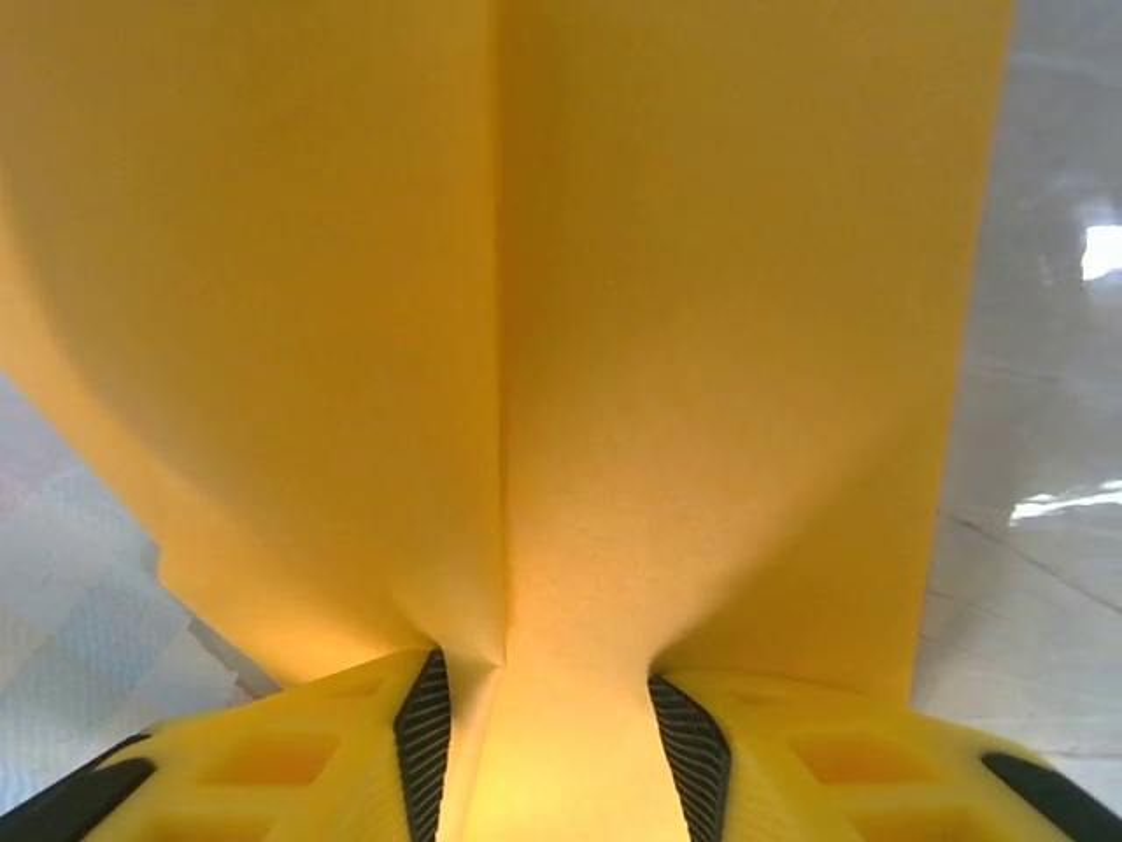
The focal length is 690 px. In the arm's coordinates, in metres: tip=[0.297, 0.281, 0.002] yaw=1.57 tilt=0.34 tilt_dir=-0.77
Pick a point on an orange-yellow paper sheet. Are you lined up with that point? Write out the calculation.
Orange-yellow paper sheet: pixel (516, 334)
Going straight down, the gripper lands at: (563, 683)
Offset right in the image ~ -0.003 m
Offset up in the image ~ 0.057 m
Image right, in the arm's axes = (cos(yaw), sin(yaw)) = (cos(1.57), sin(1.57)) = (0.001, 1.000)
Image up, in the arm's axes = (-sin(yaw), cos(yaw)) = (-1.000, 0.001)
Move = offset right * image right + offset up * image up = -0.003 * (0.001, 1.000) + 0.057 * (-1.000, 0.001) = (-0.057, -0.003) m
Goal = tip + move = (0.297, 0.281) + (-0.057, -0.003) = (0.240, 0.278) m
Distance to move = sqrt((-0.057)**2 + (-0.003)**2) = 0.057 m
Lined up (within 0.02 m)? 0.057 >= 0.02, so no
